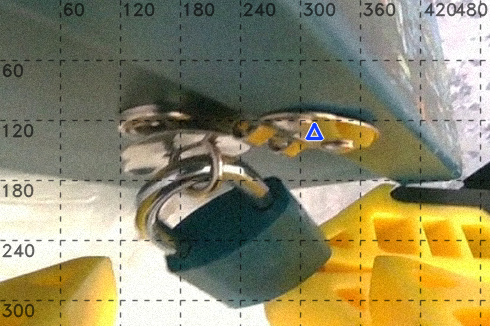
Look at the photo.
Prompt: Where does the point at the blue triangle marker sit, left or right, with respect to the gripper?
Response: right

